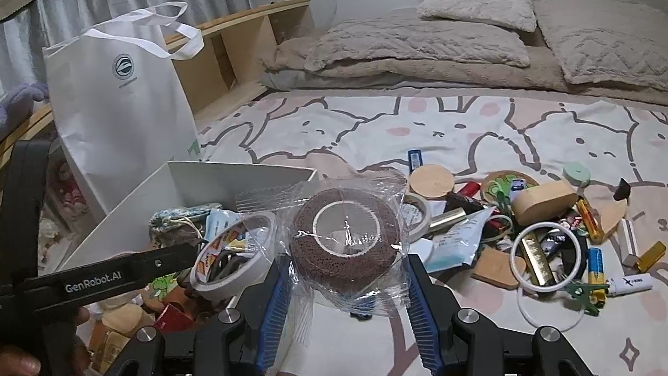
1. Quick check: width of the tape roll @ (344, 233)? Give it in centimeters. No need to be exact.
My estimate is 5 cm.
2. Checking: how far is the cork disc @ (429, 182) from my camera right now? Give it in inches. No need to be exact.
Depth: 16 in.
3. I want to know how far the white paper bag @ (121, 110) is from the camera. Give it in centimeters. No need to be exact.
Estimated at 35 cm.
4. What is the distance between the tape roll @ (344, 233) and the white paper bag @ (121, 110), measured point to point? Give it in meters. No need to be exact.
Close to 0.46 m.
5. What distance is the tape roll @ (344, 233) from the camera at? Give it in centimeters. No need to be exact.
The depth is 12 cm.
